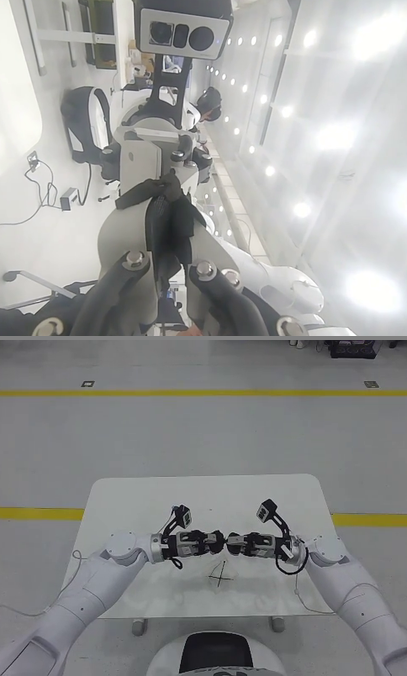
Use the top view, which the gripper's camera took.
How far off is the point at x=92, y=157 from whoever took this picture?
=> 232.3 centimetres.
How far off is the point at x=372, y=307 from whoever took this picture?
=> 354.8 centimetres.
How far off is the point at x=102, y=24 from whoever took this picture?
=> 274.0 centimetres.
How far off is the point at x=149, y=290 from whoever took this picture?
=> 8.7 centimetres.
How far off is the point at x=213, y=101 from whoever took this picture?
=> 251.1 centimetres.
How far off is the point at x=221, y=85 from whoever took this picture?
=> 723.5 centimetres.
